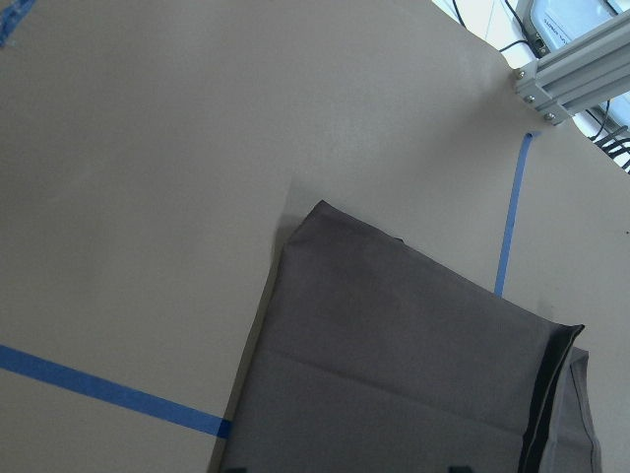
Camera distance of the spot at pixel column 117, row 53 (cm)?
27.6 centimetres

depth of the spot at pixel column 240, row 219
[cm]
29.5 centimetres

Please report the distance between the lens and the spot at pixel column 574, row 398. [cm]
42.2 centimetres

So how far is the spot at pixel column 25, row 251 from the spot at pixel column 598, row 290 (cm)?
50.6 centimetres

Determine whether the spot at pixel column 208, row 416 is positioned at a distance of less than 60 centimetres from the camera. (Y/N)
Y

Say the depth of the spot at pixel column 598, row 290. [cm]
47.4 centimetres

